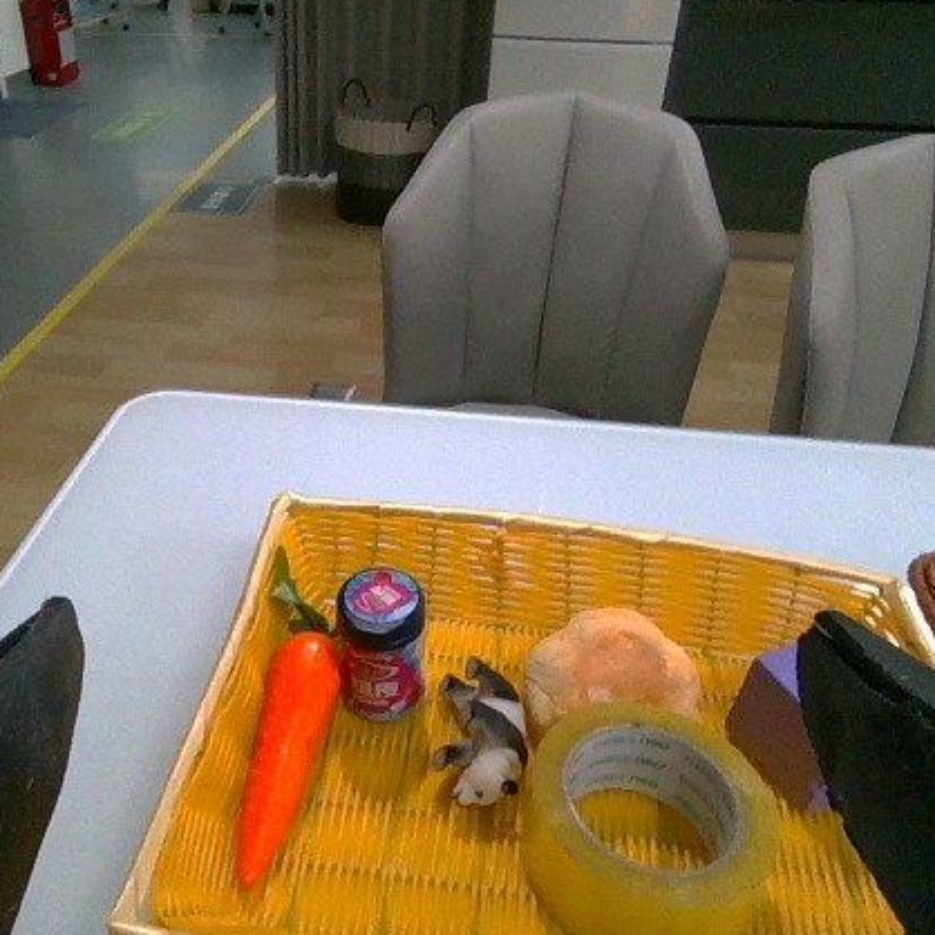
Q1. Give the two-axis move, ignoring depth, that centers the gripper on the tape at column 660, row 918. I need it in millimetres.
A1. right: 118 millimeters, down: 276 millimeters

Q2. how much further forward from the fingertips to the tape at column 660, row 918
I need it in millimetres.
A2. 139 millimeters

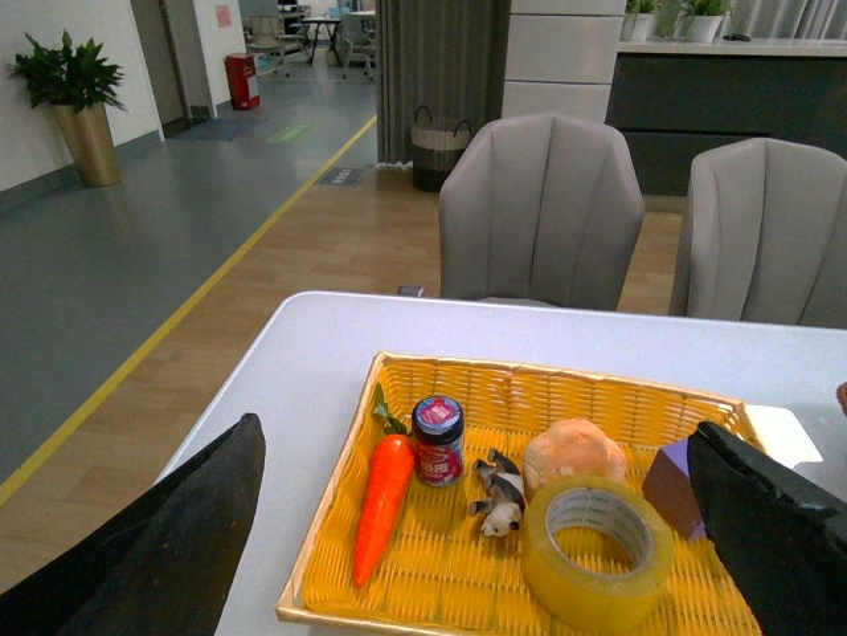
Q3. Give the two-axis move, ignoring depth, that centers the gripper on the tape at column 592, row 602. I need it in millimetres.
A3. right: 109 millimeters, down: 279 millimeters

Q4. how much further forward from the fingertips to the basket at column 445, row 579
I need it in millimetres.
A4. 184 millimeters

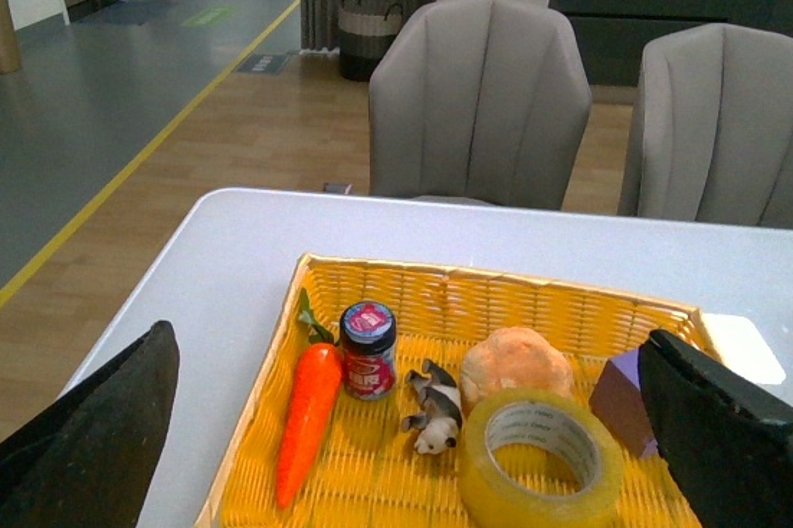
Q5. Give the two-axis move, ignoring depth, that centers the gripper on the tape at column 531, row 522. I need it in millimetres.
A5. right: 108 millimeters, down: 279 millimeters

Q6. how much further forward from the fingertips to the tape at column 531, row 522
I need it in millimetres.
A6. 143 millimeters

